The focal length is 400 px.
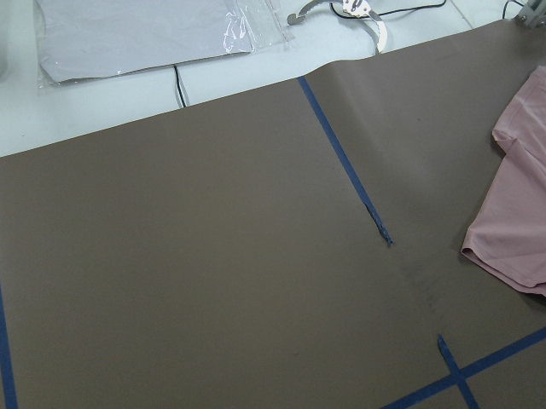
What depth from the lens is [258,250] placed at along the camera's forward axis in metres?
0.435

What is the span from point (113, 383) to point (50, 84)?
483 millimetres

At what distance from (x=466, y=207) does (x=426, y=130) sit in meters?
0.112

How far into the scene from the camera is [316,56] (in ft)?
2.259

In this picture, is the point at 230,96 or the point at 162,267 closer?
the point at 162,267

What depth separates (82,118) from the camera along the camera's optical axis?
60.6cm

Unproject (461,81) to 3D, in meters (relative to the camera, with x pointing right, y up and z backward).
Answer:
(0.261, 0.175, -0.552)

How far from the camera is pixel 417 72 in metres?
0.552

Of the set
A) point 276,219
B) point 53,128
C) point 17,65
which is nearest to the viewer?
point 276,219

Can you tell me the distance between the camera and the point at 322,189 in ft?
1.542

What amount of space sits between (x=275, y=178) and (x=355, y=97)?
0.535 ft

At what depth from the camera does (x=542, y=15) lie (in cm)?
57.6

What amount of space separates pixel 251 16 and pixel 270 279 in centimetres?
51.3

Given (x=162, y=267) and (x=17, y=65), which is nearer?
(x=162, y=267)

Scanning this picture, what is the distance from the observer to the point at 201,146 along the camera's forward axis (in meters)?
0.482

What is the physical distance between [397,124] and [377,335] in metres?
0.267

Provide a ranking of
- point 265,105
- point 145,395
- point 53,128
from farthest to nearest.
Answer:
1. point 53,128
2. point 265,105
3. point 145,395

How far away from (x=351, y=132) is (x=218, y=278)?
247 mm

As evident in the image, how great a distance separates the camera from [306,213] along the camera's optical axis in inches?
17.98

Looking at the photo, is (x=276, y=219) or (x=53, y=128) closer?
(x=276, y=219)

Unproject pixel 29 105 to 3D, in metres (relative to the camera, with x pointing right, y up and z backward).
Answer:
(-0.375, 0.157, -0.608)

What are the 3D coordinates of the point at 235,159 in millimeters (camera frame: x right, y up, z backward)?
(-46, 57, -478)

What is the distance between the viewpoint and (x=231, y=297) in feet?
1.354
